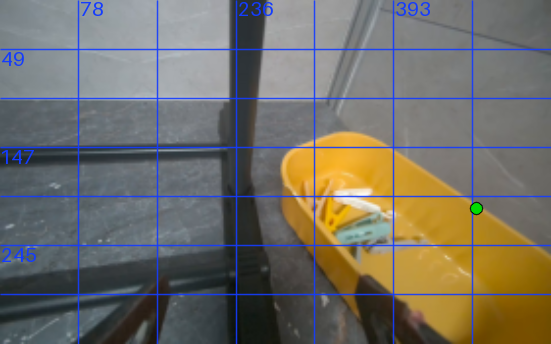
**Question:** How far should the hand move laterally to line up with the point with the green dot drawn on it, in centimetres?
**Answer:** 21.6 centimeters right.

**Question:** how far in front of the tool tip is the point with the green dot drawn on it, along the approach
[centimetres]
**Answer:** 10.1 centimeters.

